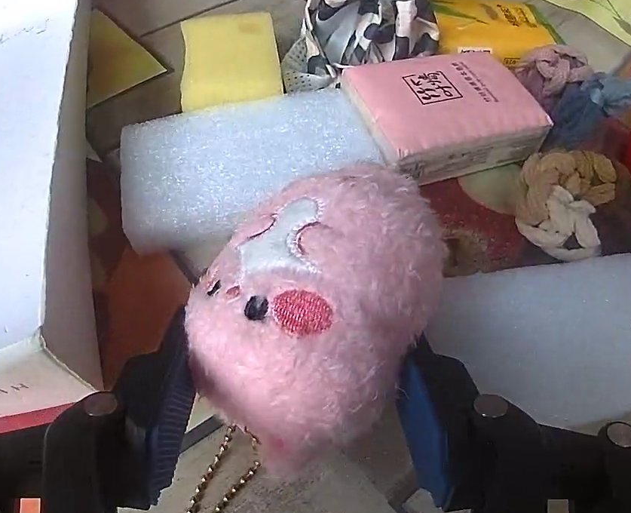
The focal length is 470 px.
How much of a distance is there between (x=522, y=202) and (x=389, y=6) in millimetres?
91

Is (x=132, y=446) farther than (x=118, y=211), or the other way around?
(x=118, y=211)

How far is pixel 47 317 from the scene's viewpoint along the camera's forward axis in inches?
3.62

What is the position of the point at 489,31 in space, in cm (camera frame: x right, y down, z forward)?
(8.5, -10.5, 19.3)

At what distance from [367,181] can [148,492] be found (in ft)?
0.258

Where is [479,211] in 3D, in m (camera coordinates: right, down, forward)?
(0.061, -0.016, 0.165)

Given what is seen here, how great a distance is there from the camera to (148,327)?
13.5 centimetres

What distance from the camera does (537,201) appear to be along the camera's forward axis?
0.150 metres

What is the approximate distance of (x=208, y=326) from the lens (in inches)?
3.63

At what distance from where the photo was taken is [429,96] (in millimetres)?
156

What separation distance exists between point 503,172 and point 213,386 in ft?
0.464

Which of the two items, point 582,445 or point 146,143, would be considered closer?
point 582,445

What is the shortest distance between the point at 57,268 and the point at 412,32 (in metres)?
0.158

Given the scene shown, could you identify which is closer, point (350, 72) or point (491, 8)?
point (350, 72)

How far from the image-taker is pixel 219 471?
0.374 ft

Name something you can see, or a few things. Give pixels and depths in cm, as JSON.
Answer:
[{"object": "pink toy", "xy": [354, 274], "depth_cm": 9.0}]

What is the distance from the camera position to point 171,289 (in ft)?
0.470

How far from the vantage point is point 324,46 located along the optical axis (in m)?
0.177
